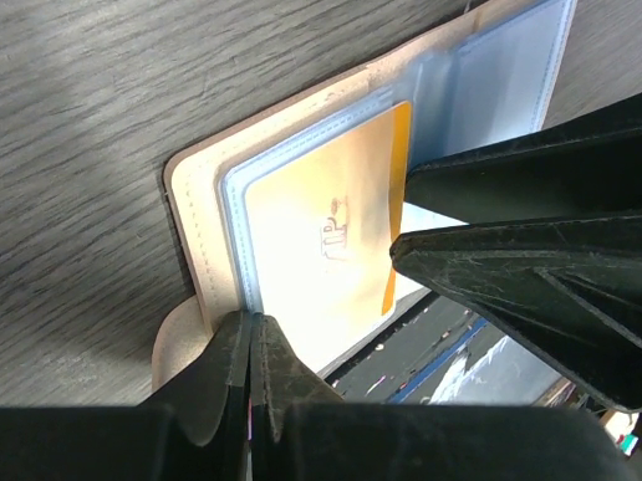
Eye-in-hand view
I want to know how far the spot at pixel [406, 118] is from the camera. 15.4 cm
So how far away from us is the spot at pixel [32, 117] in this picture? 8.4 cm
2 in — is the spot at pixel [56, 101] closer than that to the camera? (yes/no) no
